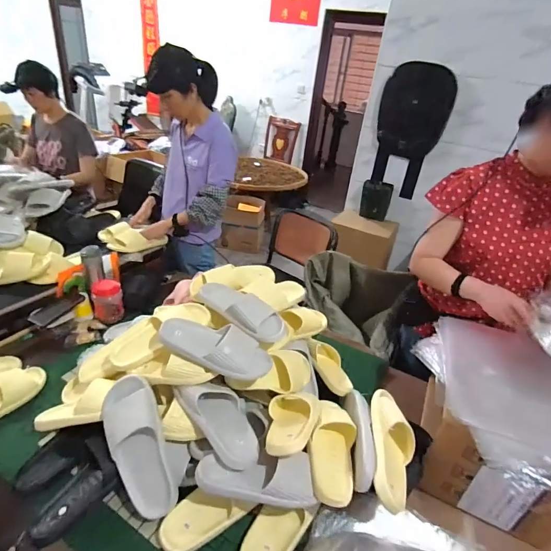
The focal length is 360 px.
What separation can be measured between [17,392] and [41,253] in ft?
1.761

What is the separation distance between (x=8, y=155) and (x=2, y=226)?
126.7 cm

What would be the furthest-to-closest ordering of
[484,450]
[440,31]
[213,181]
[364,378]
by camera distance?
[440,31] → [213,181] → [364,378] → [484,450]

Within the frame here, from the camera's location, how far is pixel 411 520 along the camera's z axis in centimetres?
73.2

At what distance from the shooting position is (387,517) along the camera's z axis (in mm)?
731

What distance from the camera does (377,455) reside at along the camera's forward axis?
2.276 ft

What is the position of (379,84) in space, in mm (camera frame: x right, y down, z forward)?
(621, -1136, 2135)

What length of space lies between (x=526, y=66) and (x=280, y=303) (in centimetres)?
178.9

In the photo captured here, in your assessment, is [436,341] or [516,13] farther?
[516,13]

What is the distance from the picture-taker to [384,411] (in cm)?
77.4

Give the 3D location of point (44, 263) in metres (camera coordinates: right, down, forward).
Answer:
(-0.757, -0.038, 1.191)

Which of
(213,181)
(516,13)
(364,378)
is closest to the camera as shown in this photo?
(364,378)

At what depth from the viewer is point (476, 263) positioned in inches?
38.92

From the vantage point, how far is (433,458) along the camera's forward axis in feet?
2.497

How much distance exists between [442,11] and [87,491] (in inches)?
98.58

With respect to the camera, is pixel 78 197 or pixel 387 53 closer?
pixel 78 197

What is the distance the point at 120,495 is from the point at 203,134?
1.154 meters

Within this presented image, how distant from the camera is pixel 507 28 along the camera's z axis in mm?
1754

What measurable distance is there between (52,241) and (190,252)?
0.492 m

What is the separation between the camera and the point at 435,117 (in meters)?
2.084

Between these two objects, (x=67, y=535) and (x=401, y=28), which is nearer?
(x=67, y=535)

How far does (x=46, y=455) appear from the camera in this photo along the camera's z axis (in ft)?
2.551

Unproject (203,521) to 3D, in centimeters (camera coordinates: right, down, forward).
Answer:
(-14.2, 48.4, 70.6)
